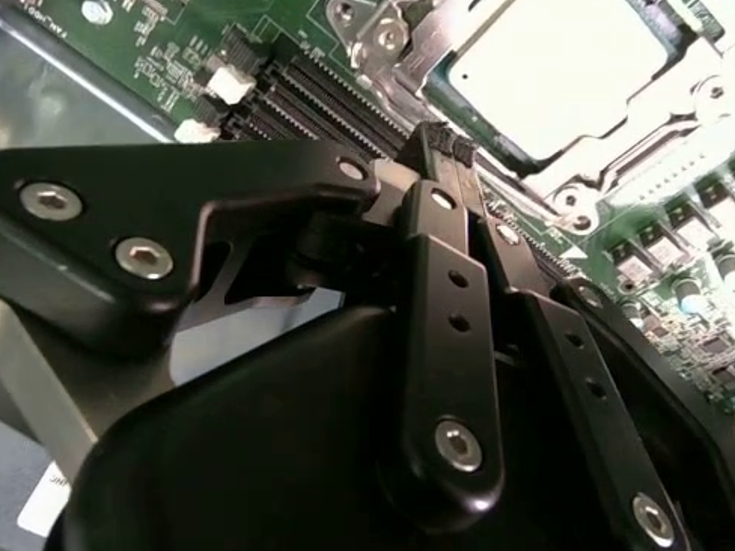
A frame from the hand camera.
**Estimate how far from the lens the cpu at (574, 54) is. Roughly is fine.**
approximately 146 mm

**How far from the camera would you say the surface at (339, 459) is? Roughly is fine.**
approximately 69 mm

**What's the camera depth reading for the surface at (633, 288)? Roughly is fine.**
approximately 200 mm

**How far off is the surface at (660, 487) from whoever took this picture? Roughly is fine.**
approximately 79 mm

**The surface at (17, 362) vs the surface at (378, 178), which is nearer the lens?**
the surface at (17, 362)

